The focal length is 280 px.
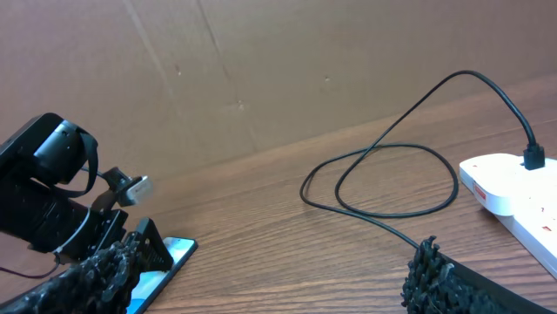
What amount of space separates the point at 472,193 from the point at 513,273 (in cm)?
11.0

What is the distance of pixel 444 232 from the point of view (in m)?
0.298

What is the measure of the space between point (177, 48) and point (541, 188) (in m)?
0.599

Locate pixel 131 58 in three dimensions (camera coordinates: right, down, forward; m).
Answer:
(-0.306, -0.207, 0.594)

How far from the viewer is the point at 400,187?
0.383m

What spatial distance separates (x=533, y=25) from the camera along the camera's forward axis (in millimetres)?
487

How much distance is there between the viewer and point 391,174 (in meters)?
0.414

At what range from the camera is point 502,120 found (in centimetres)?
43.3

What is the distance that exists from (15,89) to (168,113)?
0.373 m

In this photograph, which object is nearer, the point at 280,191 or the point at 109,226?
the point at 109,226

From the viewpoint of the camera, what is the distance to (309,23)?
20.77 inches

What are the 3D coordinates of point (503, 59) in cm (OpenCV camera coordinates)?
(42.0, -17.7, 51.6)

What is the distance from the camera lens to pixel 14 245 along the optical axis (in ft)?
2.244

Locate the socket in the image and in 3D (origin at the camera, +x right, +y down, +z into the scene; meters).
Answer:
(513, 196), at (0.213, 0.037, 0.250)

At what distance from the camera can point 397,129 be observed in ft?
1.716

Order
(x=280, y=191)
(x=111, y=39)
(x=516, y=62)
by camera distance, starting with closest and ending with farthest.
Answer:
(x=280, y=191) < (x=516, y=62) < (x=111, y=39)

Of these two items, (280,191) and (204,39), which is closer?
(280,191)

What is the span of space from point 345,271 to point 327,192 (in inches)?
5.79
